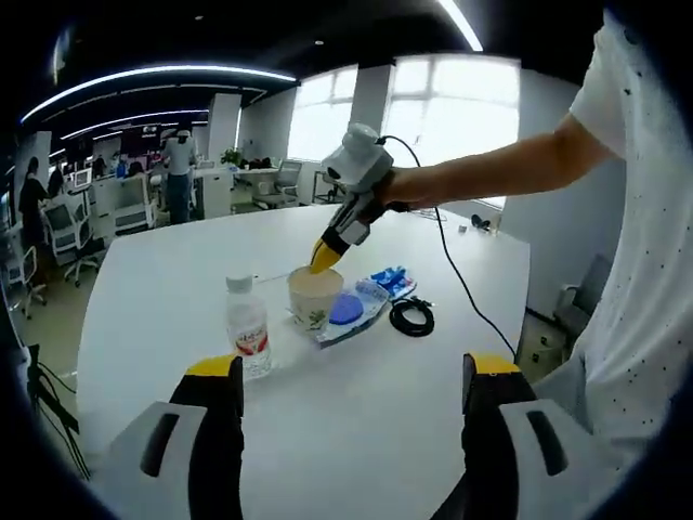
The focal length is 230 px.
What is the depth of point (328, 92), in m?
3.26
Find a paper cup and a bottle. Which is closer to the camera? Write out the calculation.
Paper cup: at (314, 293), depth ≈ 27.5 cm
Bottle: at (246, 313), depth ≈ 24.2 cm
Depths: 24.2 < 27.5
Answer: bottle
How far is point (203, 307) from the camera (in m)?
0.41
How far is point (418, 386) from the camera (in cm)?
32.4
